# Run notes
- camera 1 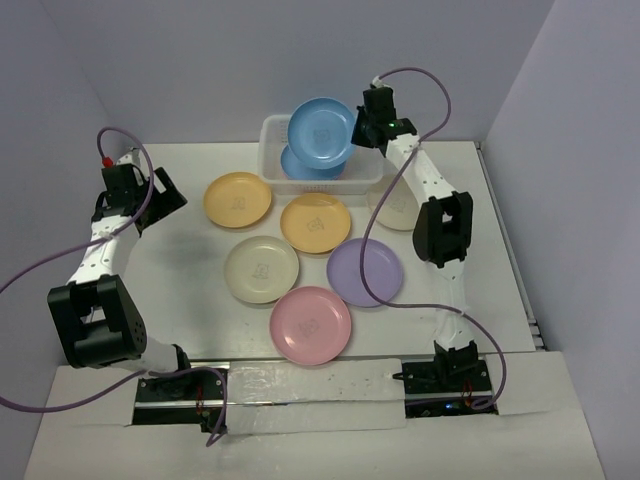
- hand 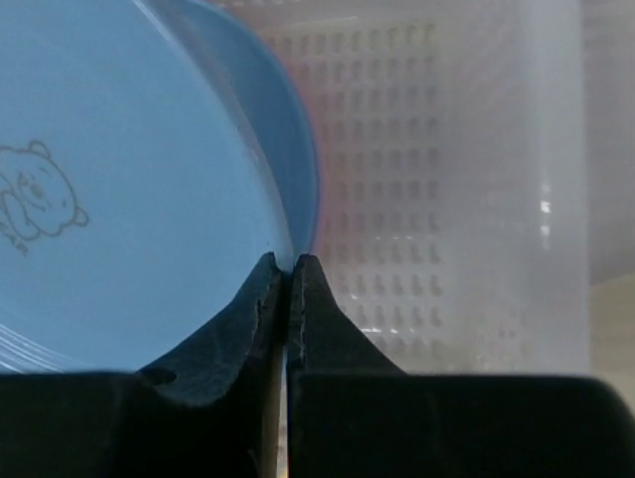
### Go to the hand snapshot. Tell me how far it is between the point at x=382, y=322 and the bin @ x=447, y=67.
13.3 cm

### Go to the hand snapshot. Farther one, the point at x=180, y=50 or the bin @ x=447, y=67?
the bin @ x=447, y=67

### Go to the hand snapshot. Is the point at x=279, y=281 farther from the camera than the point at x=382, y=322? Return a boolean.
false

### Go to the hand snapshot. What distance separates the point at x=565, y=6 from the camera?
18.4 cm

